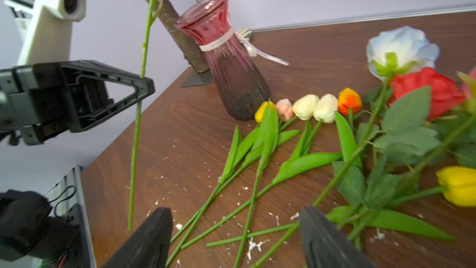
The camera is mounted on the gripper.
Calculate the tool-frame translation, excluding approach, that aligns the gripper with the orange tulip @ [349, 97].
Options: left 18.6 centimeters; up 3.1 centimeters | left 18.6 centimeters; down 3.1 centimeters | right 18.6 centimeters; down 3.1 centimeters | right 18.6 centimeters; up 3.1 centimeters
right 18.6 centimeters; down 3.1 centimeters
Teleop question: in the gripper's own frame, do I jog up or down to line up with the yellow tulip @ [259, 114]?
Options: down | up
down
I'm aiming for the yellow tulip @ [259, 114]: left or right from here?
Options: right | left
right
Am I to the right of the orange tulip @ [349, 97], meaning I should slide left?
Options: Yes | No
No
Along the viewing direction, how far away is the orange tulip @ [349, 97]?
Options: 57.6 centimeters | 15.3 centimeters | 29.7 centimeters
29.7 centimeters
